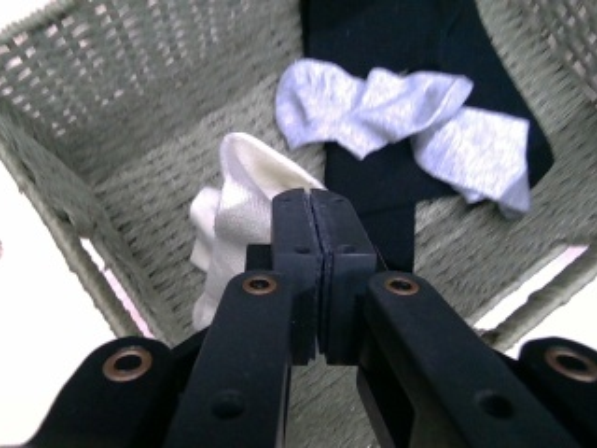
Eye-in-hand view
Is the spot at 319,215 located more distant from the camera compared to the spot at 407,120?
Nope

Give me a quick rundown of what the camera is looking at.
A black gripper is reaching over a grey-green woven container with a few fabric items inside. There's a white piece near the jaws, and a crumpled light grey piece lying on top of a black one. The surface outside the container looks bright white.

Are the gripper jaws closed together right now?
Yes, the two jaws are pressed together in the middle.

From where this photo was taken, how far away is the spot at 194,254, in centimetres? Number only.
28.2

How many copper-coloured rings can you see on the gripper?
Four.

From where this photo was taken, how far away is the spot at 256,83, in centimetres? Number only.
31.2

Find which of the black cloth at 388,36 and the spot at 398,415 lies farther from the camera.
black cloth at 388,36

